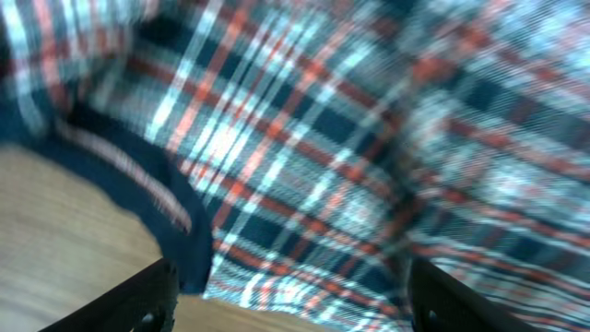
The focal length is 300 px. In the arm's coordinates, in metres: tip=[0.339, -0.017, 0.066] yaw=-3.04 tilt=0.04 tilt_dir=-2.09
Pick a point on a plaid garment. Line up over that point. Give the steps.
Plaid garment: at (370, 124)
Spot straight below the gripper: (291, 172)
Error right in the picture ≈ 0.040 m
Error up in the picture ≈ 0.028 m
Picture right, in the arm's axes = (cos(yaw), sin(yaw)) = (cos(-3.04), sin(-3.04)) = (-0.995, -0.101)
Picture up, in the arm's axes = (-sin(yaw), cos(yaw)) = (0.101, -0.995)
Move = error right * picture right + error up * picture up = 0.040 * (-0.995, -0.101) + 0.028 * (0.101, -0.995) = (-0.037, -0.032) m
Target = tip + move = (0.339, -0.017) + (-0.037, -0.032) = (0.302, -0.049) m
Distance to move = sqrt((-0.037)^2 + (-0.032)^2) = 0.049 m
Lined up already (within 0.02 m)? 0.049 >= 0.02, so no
